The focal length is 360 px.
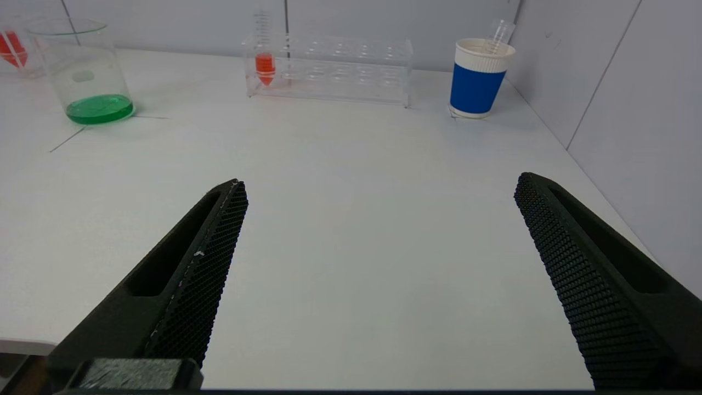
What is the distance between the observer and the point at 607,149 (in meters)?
0.375

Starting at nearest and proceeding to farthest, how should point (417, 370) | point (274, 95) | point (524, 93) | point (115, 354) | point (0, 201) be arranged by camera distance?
point (115, 354) → point (417, 370) → point (0, 201) → point (274, 95) → point (524, 93)

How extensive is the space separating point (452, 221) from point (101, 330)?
0.965ft

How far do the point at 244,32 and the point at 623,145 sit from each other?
60.5 cm

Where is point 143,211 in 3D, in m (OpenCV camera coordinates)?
(-0.186, 0.008, 0.315)

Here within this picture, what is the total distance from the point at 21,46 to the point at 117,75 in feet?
0.753

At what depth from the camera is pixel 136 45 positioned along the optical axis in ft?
2.189

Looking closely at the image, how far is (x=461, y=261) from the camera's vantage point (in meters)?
0.289

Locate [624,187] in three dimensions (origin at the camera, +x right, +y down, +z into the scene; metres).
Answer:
(0.266, -0.015, 0.347)

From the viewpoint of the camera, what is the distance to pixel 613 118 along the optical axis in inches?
14.50

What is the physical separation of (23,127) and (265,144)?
28.8 centimetres

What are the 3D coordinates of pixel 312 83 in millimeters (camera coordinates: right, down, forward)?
(-62, -177, 533)

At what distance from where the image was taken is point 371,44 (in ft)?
2.098

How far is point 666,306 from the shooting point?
7.2 centimetres

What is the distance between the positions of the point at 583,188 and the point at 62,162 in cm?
55.1

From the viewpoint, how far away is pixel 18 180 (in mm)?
341

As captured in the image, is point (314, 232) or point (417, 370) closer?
point (417, 370)

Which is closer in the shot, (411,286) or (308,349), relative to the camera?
(308,349)

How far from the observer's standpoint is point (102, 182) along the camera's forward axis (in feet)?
1.130

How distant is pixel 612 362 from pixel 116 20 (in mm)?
829

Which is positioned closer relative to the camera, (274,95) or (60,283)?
(60,283)

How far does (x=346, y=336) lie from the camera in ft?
0.763

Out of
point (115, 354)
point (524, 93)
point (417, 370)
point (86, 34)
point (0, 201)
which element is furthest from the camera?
point (524, 93)
